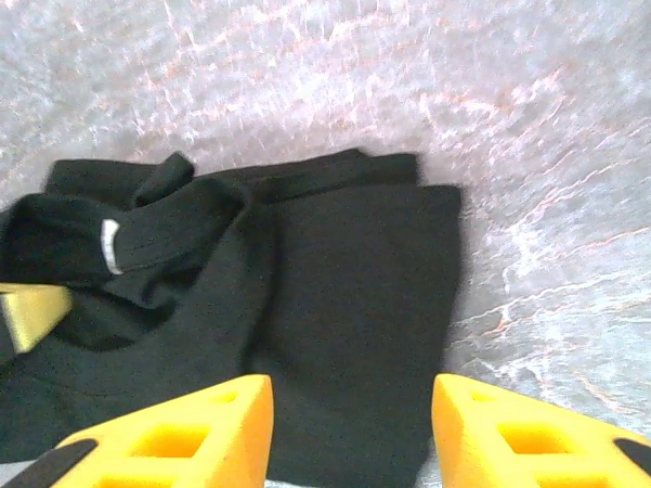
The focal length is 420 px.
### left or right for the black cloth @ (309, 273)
Left.

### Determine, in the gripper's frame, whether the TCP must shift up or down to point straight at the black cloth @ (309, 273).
Down.

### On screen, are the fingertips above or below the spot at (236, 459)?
Above.

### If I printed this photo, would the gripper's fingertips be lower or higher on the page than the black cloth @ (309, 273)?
Lower.

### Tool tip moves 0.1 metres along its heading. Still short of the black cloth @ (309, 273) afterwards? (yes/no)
yes

